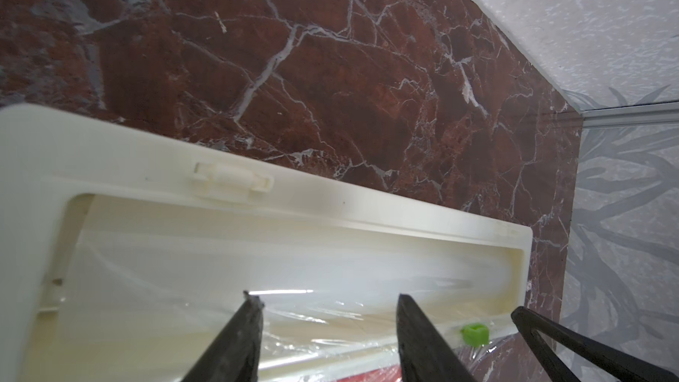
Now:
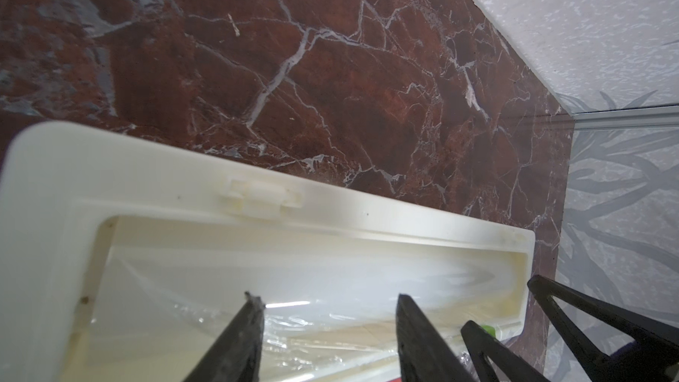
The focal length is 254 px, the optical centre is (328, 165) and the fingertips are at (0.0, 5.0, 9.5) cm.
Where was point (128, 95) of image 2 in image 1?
[117, 90]
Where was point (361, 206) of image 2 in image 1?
[338, 194]
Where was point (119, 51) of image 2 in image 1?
[108, 47]
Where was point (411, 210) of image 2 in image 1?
[393, 200]
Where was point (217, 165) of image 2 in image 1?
[185, 149]
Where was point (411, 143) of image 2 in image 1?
[404, 138]
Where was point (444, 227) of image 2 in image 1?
[431, 219]
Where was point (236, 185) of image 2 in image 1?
[202, 167]
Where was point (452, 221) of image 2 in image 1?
[439, 213]
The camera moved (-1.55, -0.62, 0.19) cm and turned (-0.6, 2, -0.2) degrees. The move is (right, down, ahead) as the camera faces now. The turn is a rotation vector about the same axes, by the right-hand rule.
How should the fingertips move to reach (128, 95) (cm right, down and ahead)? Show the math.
Same point in image 1: (117, 90)
Lens distortion: small
With the camera's turn undone = (117, 90) rotated by (0.6, -2, 0.2) degrees = (101, 84)
Parallax in x = 101 - 128 = -27 px
Pixels from centre = 101 - 328 = -227 px
Depth = (focal length · move right - pixels from centre · move ahead) / parallax = (254 · (-1.55) - (-227) · 0.19) / (-27) = (-393.7 - (-43.13)) / (-27) = -350.57 / (-27) = 13.0 cm
Right of the camera ≈ -10.2 cm
Down from the camera ≈ -3.3 cm
Offset = (right, down, depth) - fingertips = (-10.2, -3.3, 13.0) - (0.0, 5.0, 9.5) = (-10.2, -8.3, 3.5) cm
Between the fingers? no
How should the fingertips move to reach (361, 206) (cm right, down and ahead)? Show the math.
Same point in image 1: (338, 194)
Lens distortion: small
With the camera's turn undone = (338, 194) rotated by (0.6, -2, 0.2) degrees = (329, 191)
Parallax in x = 329 - 361 = -32 px
Pixels from centre = 329 - 328 = 1 px
Depth = (focal length · move right - pixels from centre · move ahead) / parallax = (254 · (-1.55) - 1 · 0.19) / (-32) = (-393.7 - 0.19) / (-32) = -393.89 / (-32) = 12.3 cm
Right of the camera = (x - centre x) · depth / focal length = (361 - 328) · 12.3 / 254 = 1.6 cm
Down from the camera = (y - centre y) · depth / focal length = (206 - 165) · 12.3 / 254 = 2.0 cm
Offset = (right, down, depth) - fingertips = (1.6, 2.0, 12.3) - (0.0, 5.0, 9.5) = (1.6, -3.0, 2.8) cm
Between the fingers? no
